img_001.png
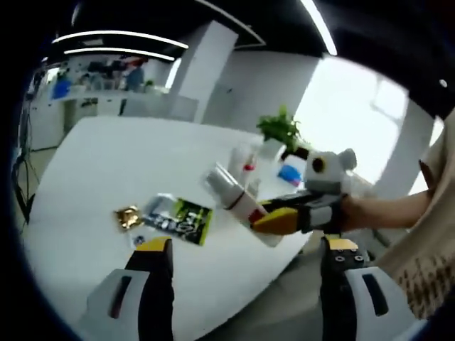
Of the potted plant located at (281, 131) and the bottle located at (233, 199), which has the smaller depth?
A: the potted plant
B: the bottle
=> B
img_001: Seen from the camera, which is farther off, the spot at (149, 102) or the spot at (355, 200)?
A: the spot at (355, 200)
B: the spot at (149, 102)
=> B
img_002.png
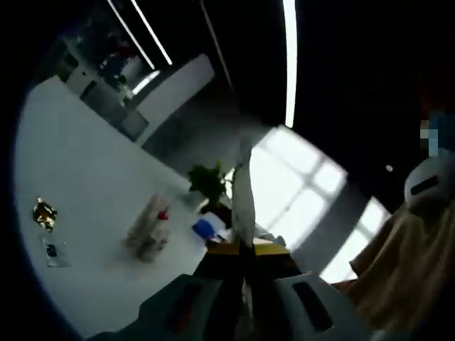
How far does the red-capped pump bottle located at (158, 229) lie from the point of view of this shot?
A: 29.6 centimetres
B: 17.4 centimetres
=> A
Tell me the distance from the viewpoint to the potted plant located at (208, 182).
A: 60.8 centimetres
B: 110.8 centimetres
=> B
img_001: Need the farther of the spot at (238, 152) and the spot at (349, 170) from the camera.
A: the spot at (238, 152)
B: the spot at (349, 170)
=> A
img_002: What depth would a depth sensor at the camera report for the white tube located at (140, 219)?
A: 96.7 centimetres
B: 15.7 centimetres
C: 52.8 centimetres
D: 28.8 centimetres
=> D
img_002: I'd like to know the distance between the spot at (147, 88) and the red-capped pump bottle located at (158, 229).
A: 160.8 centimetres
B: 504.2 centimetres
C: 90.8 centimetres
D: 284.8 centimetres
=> D
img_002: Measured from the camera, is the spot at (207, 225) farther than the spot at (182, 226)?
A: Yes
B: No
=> A
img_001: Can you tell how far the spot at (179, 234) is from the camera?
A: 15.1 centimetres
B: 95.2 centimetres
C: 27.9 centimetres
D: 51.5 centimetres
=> C
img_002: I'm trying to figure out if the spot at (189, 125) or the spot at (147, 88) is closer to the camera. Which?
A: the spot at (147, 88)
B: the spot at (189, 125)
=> A
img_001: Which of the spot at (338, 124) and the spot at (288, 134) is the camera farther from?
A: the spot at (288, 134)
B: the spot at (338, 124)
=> B
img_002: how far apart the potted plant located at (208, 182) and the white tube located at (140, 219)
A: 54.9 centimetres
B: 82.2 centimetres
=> B
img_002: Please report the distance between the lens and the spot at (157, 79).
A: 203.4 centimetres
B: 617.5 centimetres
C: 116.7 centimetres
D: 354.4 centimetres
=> A
